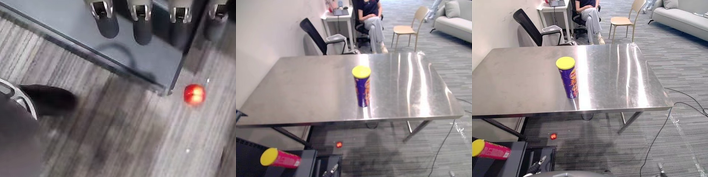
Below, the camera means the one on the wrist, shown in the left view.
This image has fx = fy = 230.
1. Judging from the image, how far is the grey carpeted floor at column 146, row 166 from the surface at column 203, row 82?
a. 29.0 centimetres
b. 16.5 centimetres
a
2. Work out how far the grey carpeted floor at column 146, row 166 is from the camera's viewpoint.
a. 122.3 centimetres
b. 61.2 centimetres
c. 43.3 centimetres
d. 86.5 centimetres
b
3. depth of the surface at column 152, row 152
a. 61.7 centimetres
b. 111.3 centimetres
a
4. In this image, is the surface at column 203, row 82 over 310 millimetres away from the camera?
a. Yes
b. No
a
